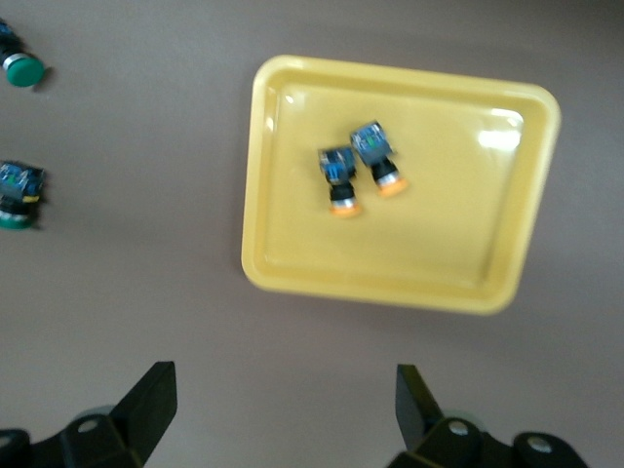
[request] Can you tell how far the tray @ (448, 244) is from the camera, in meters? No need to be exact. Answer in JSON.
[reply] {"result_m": 0.47}
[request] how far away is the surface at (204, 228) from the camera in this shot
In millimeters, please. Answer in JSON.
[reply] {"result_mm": 475}
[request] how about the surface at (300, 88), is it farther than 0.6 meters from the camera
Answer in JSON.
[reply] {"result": false}
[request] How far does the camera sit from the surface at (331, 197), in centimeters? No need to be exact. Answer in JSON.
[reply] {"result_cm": 43}
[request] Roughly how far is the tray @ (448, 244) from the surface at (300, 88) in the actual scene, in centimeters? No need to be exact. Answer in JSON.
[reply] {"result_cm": 26}
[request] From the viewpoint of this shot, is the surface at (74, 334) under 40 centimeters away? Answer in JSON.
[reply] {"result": false}
